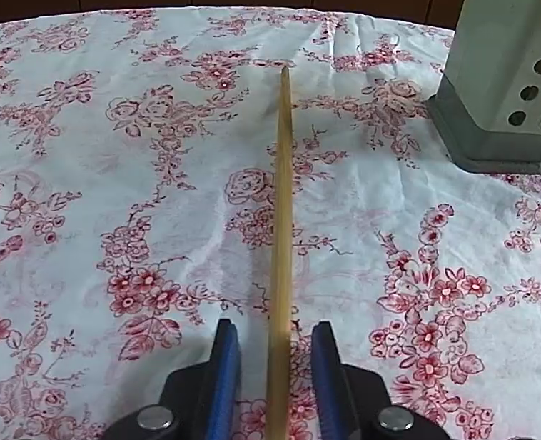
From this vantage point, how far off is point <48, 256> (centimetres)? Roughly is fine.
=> Somewhere near 15 cm.
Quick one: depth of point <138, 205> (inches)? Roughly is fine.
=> Roughly 6 in.
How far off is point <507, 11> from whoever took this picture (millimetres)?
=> It's 139 mm away.
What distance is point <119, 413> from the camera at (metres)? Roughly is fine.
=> Estimated at 0.11 m.
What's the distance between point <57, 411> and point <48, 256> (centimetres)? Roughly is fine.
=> Close to 6 cm.
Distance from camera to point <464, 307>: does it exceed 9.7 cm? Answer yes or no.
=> Yes
